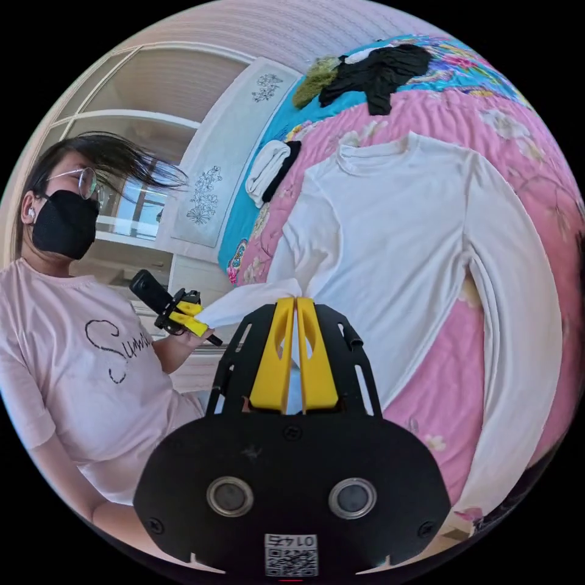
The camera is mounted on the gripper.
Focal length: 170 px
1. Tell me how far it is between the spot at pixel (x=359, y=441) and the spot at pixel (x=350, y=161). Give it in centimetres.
47.2
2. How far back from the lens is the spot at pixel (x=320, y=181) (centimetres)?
38.5
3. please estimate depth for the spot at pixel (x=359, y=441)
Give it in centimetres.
4.0
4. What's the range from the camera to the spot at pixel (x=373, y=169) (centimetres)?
27.2
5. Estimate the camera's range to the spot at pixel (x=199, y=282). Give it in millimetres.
1207
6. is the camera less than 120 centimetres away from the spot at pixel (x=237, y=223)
Yes.
